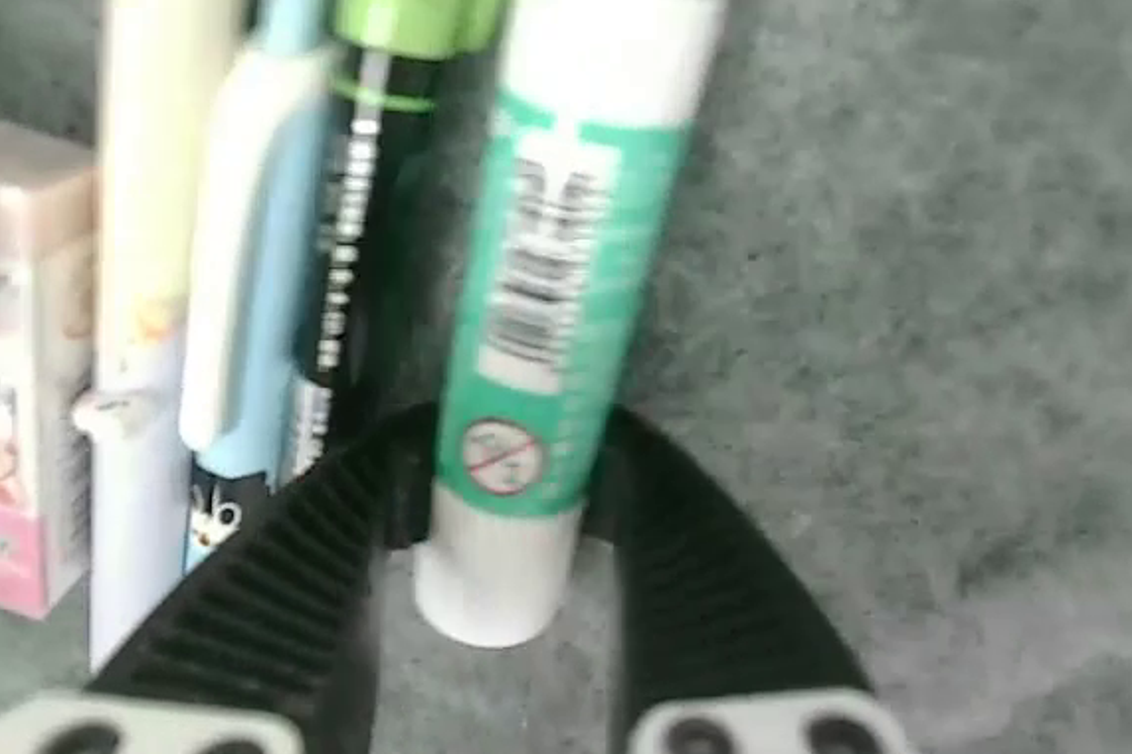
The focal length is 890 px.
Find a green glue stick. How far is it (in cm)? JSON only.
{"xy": [566, 214], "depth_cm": 9.0}
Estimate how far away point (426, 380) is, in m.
0.12
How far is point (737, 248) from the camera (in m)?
0.11
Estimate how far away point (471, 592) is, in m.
0.12
